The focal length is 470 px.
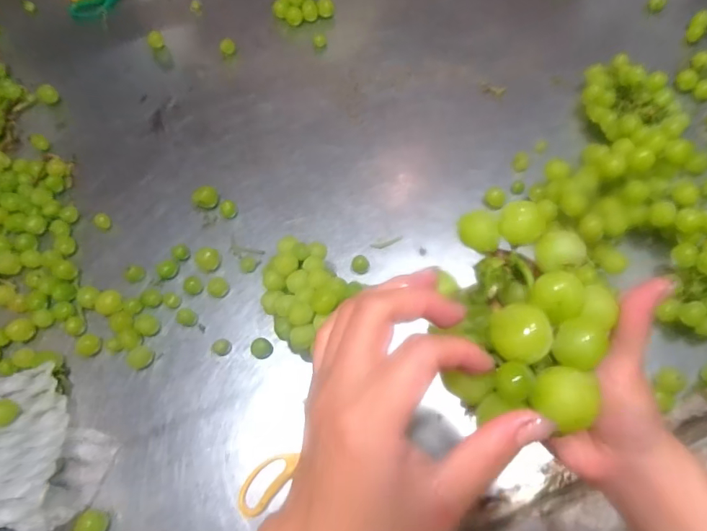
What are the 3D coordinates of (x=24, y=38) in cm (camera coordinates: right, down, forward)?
(-53.9, -37.3, 78.8)

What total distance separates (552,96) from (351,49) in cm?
30.9

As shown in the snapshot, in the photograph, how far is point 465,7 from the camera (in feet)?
2.48

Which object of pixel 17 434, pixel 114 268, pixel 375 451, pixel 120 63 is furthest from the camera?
pixel 120 63

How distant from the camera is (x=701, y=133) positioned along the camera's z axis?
0.64 meters

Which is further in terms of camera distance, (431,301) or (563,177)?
(563,177)

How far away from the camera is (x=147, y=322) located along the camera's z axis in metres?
0.55

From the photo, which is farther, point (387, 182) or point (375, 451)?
point (387, 182)

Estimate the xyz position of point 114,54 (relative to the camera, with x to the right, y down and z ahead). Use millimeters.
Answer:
(-383, -338, 764)

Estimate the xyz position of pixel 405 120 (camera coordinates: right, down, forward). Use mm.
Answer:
(75, -206, 665)

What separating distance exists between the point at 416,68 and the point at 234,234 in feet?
1.22

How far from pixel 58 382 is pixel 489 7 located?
0.80m

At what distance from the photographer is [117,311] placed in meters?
0.56

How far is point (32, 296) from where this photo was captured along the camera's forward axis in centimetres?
56.4

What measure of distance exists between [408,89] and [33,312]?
0.57 meters

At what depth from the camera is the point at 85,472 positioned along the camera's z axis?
484mm

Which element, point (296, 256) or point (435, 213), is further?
point (435, 213)

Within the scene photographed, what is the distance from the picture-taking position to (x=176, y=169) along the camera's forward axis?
25.40 inches

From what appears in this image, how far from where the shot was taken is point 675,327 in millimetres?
500

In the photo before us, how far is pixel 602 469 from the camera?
0.833ft

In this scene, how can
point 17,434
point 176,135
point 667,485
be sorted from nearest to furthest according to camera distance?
point 667,485, point 17,434, point 176,135

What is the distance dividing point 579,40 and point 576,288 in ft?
2.42

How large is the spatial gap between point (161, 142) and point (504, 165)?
47.3cm
